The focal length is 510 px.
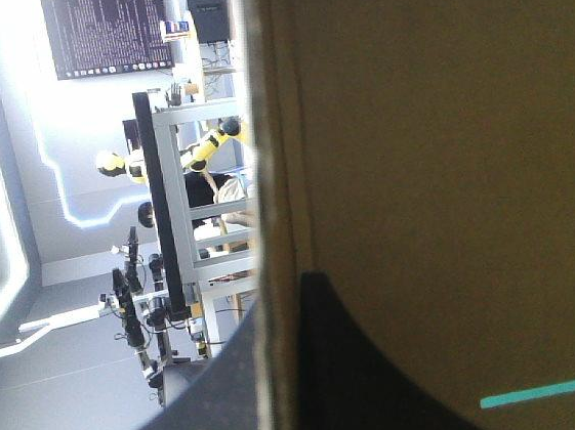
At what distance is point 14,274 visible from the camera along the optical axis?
493.2 cm

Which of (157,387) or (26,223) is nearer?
(157,387)

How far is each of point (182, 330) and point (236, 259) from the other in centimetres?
36.0

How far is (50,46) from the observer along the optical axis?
193.94 inches

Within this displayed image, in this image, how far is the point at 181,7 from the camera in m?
5.189

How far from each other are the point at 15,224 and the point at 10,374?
4.785 feet

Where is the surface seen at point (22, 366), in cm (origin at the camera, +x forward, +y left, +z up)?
(426.0, 214.9, -121.9)

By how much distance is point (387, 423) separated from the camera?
0.065 metres

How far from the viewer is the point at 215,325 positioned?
1.985m

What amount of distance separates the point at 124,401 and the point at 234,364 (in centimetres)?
423.9

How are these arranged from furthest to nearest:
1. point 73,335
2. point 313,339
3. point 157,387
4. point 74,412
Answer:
1. point 73,335
2. point 74,412
3. point 157,387
4. point 313,339

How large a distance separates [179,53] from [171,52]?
0.173 meters

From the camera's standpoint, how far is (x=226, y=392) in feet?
0.241

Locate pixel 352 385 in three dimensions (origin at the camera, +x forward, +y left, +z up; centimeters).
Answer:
(7.4, -0.9, -2.4)

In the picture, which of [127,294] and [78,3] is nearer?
[127,294]

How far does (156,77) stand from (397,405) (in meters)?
5.601

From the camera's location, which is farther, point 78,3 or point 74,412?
point 78,3

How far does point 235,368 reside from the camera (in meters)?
0.081

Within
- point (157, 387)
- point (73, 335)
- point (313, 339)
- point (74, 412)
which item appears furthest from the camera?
point (73, 335)

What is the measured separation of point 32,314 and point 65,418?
58.33 inches

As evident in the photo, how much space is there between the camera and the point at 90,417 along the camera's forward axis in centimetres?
378.7

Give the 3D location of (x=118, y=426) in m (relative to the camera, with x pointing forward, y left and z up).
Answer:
(3.726, 1.189, -1.484)

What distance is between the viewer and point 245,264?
1.994 m
